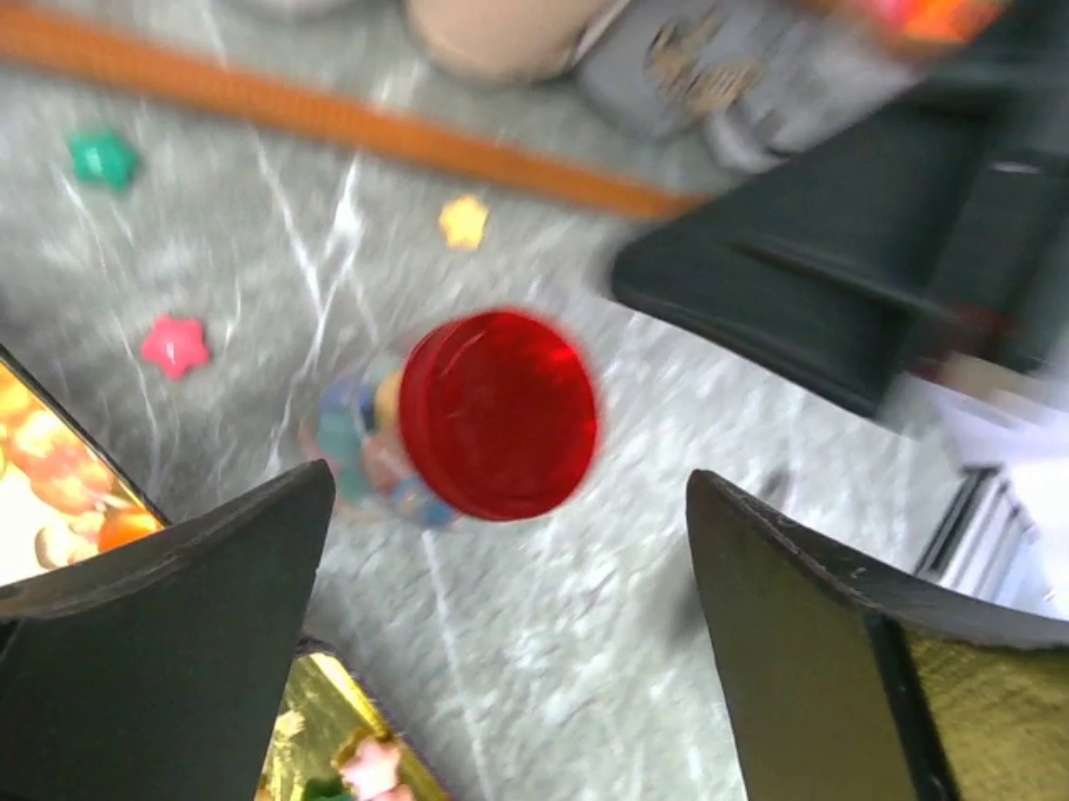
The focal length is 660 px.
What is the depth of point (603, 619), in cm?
35.6
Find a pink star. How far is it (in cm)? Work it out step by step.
Location: (172, 346)
Edge pixels: (160, 368), (197, 321)
Size in pixels = sqrt((197 - 160)^2 + (368 - 321)^2) = 60 px
True size: about 2.3 cm
Distance = focal length * true size / size in pixels = 660 * 2.3 / 60 = 25.3 cm
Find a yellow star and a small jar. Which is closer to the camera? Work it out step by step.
Yellow star: pixel (461, 221), depth: about 32.4 cm
Small jar: pixel (470, 418), depth: about 18.4 cm
Comparison: 18.4 < 32.4
Answer: small jar
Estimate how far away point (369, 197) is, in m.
0.313
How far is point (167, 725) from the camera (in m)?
0.085
